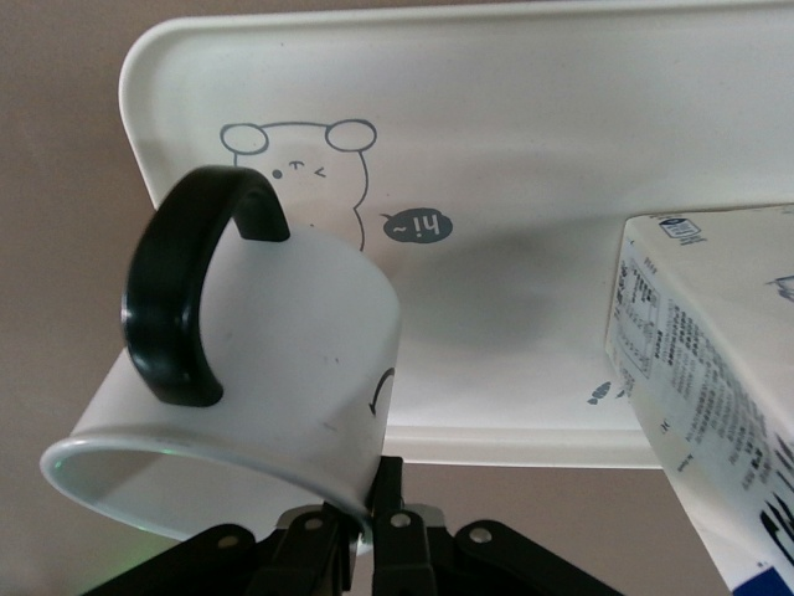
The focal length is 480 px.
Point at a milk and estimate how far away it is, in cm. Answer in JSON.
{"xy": [713, 373], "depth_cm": 13.7}
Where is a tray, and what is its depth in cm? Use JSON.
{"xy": [557, 138], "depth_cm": 17.3}
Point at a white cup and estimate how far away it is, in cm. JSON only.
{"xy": [290, 373], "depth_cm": 12.1}
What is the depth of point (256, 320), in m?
0.125
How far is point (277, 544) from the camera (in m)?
0.114
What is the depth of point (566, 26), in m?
0.153
